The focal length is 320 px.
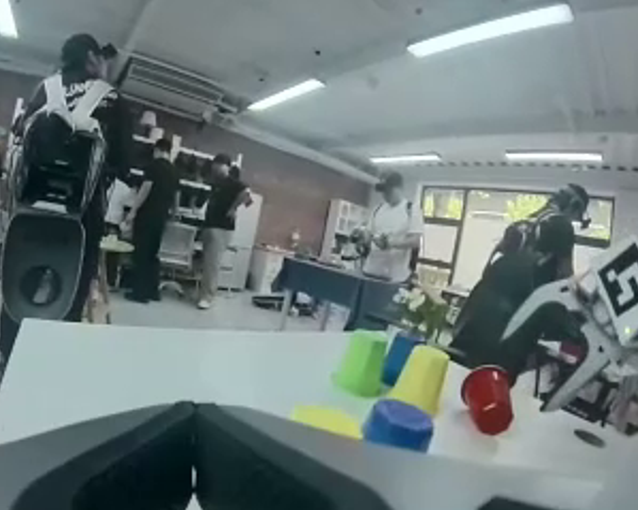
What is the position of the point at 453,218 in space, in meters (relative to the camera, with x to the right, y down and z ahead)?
(2.196, -0.568, 5.504)

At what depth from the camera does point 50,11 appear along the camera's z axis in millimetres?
1944

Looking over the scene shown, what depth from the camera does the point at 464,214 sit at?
17.904 feet

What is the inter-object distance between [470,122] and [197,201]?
377.4 centimetres

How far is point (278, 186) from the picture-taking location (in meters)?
5.052

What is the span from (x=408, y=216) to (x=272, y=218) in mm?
2871

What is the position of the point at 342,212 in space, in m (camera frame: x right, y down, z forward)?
(0.386, -0.680, 5.397)

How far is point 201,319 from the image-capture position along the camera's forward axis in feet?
9.718

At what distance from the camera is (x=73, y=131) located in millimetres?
862

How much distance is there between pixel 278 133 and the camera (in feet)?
16.300

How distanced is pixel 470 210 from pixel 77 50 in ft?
18.485

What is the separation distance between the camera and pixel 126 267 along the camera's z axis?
3138mm

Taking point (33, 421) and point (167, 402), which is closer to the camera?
point (33, 421)

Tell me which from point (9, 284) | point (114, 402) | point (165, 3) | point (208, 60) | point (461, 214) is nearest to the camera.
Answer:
point (114, 402)

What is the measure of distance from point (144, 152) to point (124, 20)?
1554 millimetres

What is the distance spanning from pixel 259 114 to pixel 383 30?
8.086 ft

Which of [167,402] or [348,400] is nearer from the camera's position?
[167,402]

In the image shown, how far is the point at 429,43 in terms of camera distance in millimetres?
2238

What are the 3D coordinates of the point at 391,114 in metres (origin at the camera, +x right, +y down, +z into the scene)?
(1.059, -1.872, 4.423)

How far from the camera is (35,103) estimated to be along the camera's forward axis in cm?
87.6

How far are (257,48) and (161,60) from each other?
4.055 feet

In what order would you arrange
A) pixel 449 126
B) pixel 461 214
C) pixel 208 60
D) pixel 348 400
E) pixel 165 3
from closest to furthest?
pixel 348 400, pixel 165 3, pixel 208 60, pixel 449 126, pixel 461 214

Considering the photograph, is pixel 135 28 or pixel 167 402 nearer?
pixel 167 402
